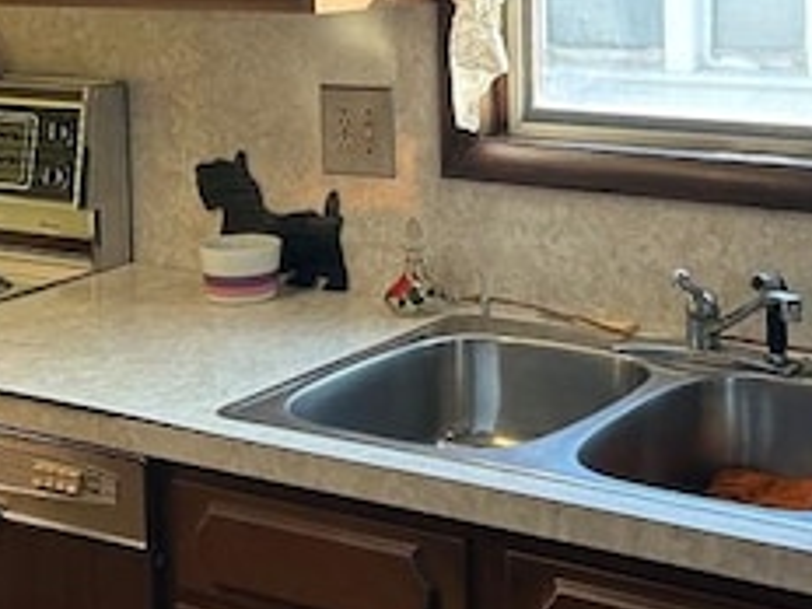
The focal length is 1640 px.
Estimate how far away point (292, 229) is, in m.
2.59
